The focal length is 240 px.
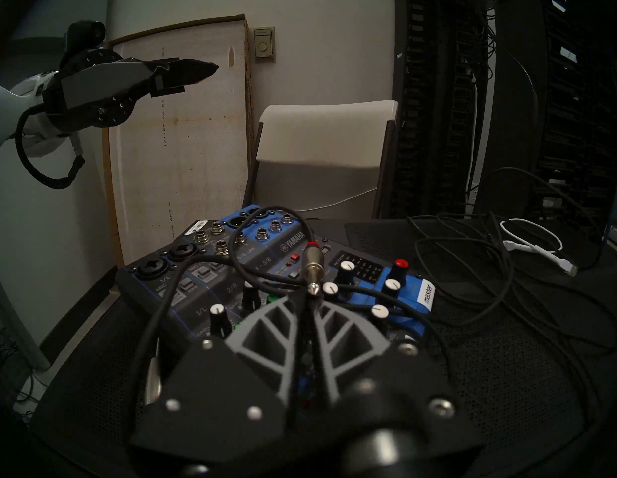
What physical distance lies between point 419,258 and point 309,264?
14.7 cm

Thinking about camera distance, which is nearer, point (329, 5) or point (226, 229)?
point (226, 229)

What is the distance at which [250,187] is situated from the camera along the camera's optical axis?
2.828 feet

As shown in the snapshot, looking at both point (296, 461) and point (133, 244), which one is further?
point (133, 244)

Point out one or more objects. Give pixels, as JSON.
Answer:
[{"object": "aux cable", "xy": [311, 266]}]

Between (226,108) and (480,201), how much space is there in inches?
34.86

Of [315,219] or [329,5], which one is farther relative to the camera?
[329,5]

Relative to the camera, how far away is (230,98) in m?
0.855

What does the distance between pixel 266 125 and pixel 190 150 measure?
327 mm

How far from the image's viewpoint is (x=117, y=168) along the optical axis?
0.906 m

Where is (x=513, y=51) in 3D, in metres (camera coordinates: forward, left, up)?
(0.302, -0.354, 0.320)

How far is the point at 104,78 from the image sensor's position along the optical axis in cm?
13.0

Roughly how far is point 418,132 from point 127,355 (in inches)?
42.55

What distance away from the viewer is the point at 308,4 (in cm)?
79.7

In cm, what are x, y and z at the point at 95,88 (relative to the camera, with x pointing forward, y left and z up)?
(13.1, 15.0, 10.5)

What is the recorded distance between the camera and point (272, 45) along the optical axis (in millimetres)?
865

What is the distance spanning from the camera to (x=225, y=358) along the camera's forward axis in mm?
71

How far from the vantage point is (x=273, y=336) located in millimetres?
85
